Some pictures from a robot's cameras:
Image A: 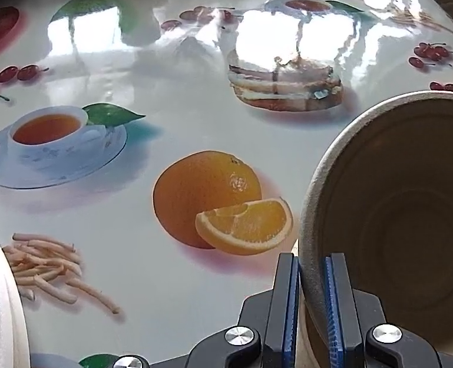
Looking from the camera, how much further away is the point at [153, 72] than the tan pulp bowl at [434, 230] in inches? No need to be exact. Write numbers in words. Four inches
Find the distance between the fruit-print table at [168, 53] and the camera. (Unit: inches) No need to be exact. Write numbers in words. Eleven inches
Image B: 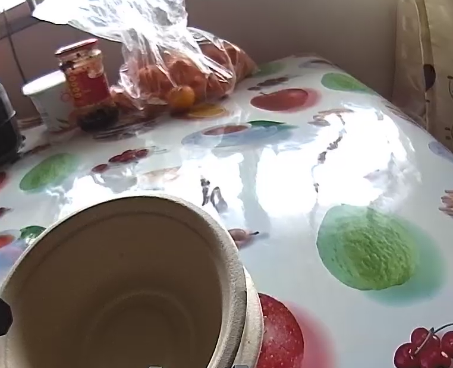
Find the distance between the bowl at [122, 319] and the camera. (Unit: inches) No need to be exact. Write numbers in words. Seven inches
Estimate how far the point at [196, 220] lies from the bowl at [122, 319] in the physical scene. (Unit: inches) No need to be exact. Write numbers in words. Three inches
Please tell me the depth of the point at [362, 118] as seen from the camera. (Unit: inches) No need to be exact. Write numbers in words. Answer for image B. Seventeen inches
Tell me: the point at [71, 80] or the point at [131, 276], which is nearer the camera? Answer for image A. The point at [131, 276]
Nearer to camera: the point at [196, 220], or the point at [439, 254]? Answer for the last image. The point at [196, 220]
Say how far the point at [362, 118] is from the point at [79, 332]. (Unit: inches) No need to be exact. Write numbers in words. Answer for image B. Fifteen inches
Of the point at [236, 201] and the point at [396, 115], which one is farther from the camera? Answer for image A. The point at [236, 201]
